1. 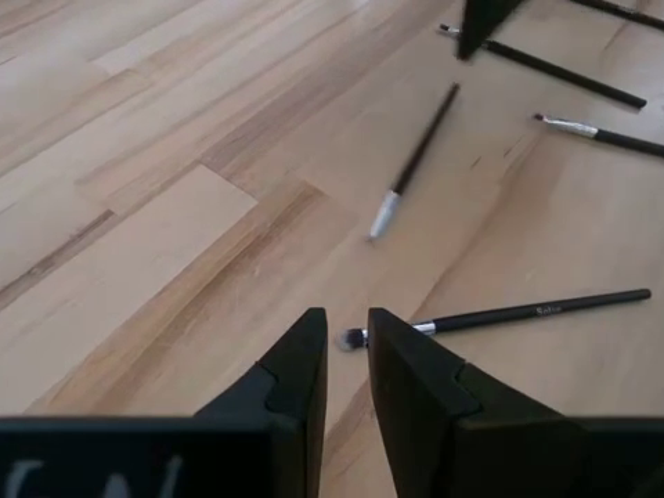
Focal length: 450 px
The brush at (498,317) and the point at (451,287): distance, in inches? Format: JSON {"value_in": 0.9}
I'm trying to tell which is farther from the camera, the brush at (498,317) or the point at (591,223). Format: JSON {"value": "point at (591,223)"}
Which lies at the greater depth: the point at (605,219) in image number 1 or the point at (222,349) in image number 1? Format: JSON {"value": "point at (605,219) in image number 1"}
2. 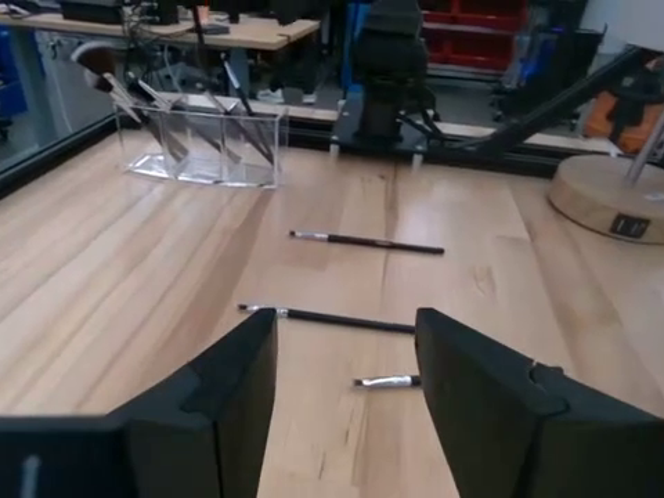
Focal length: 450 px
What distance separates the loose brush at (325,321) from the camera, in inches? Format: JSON {"value_in": 12.8}
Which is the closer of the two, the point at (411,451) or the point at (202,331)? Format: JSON {"value": "point at (411,451)"}
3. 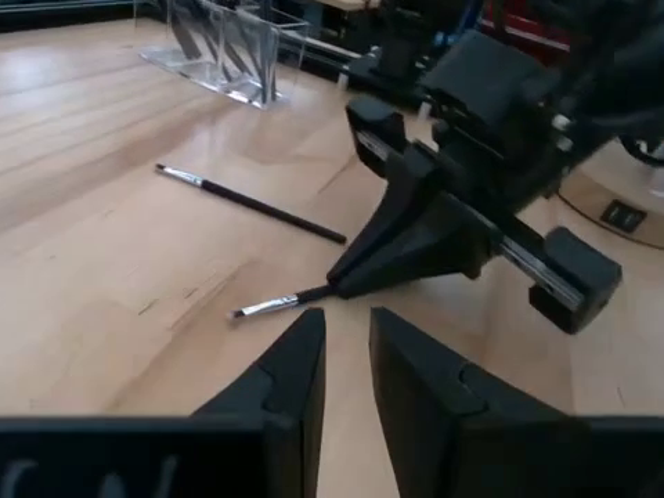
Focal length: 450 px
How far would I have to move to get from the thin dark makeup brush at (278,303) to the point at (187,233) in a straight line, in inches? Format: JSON {"value_in": 3.0}
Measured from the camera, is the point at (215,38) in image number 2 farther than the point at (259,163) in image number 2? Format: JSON {"value": true}
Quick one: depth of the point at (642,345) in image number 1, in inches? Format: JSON {"value_in": 7.7}
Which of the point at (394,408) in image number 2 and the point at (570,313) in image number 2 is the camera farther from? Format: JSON {"value": "point at (570,313) in image number 2"}
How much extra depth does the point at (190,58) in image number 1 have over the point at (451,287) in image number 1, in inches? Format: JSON {"value_in": 3.2}
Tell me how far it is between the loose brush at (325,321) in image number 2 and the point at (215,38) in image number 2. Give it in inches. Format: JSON {"value_in": 65.5}
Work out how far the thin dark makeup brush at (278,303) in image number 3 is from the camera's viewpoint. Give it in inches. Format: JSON {"value_in": 9.1}
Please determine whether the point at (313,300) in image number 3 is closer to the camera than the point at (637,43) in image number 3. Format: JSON {"value": false}
